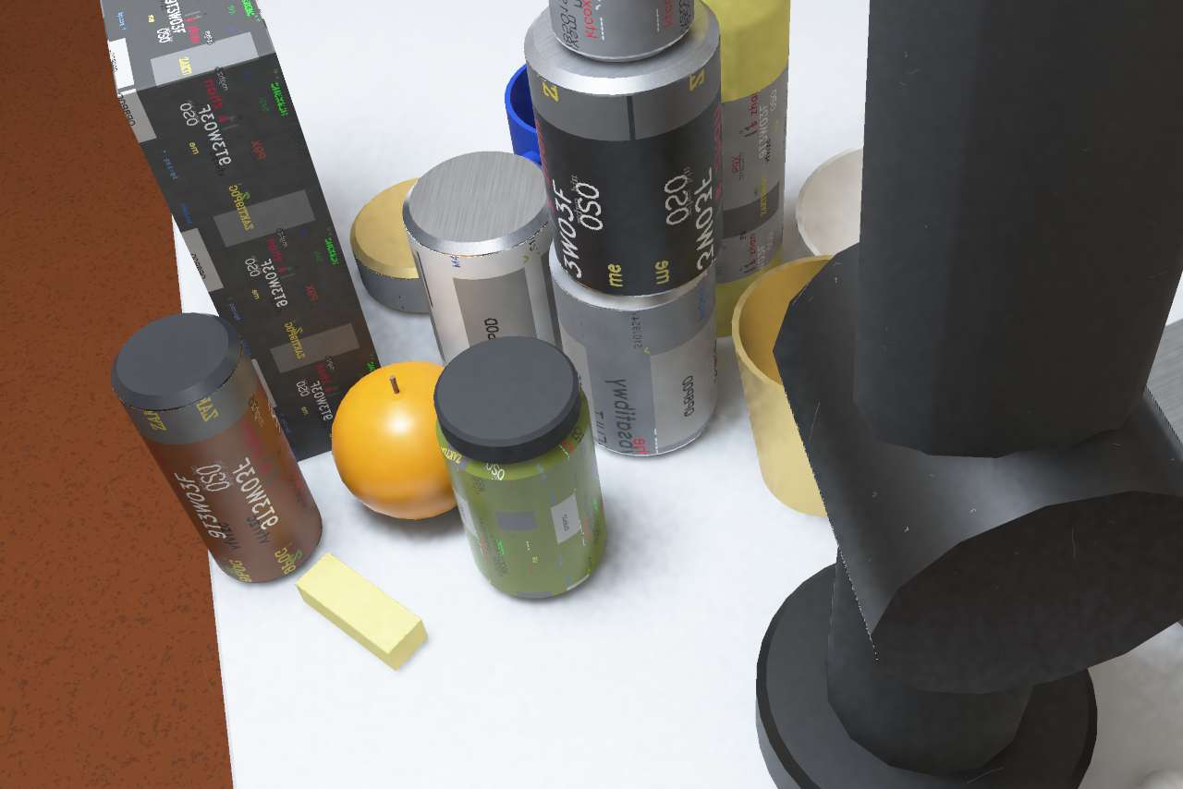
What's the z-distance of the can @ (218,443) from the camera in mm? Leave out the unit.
494
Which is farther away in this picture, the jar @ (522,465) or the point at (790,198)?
point at (790,198)
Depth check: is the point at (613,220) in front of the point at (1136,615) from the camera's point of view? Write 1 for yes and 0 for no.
0
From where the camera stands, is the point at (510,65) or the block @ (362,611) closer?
block @ (362,611)
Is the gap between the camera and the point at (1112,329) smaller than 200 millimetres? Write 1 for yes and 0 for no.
0
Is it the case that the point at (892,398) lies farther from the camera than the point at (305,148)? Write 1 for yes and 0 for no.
0
